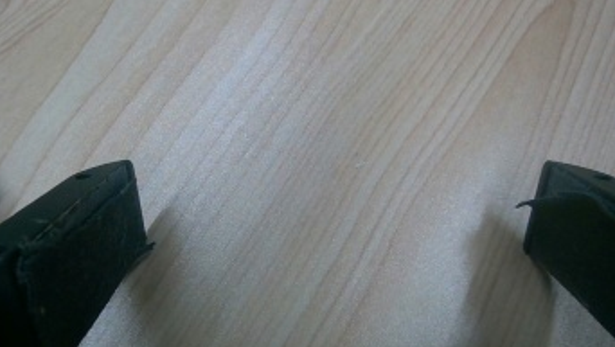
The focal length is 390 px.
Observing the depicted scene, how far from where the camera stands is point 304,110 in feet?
0.360

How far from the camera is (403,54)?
11.8 centimetres

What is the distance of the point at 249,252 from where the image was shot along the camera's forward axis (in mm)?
93

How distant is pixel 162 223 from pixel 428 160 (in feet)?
0.230

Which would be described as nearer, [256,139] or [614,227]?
[614,227]

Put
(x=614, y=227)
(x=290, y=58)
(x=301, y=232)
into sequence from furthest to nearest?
(x=290, y=58) > (x=301, y=232) > (x=614, y=227)

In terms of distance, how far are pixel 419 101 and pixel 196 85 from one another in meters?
0.064

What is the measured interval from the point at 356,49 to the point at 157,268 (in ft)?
0.272

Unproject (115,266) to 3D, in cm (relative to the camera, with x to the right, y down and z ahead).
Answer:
(-3.6, 1.8, 7.2)

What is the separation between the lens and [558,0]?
12.8 cm

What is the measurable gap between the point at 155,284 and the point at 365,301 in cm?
4.9

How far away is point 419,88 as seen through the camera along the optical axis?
0.371ft

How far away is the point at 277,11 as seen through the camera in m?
0.125

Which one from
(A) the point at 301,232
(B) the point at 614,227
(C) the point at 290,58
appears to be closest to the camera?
(B) the point at 614,227

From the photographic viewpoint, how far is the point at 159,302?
3.48 inches

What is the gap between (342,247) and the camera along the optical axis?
9.4 centimetres

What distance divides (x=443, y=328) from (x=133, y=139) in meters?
0.091

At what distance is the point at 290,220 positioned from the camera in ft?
0.318

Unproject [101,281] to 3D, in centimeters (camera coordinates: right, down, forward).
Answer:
(-3.6, 1.9, 6.7)

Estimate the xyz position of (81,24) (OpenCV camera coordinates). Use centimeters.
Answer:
(-7.0, -4.7, 12.2)

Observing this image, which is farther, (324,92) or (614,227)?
(324,92)

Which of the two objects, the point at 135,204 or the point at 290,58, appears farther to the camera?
the point at 290,58

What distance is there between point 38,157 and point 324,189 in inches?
3.01
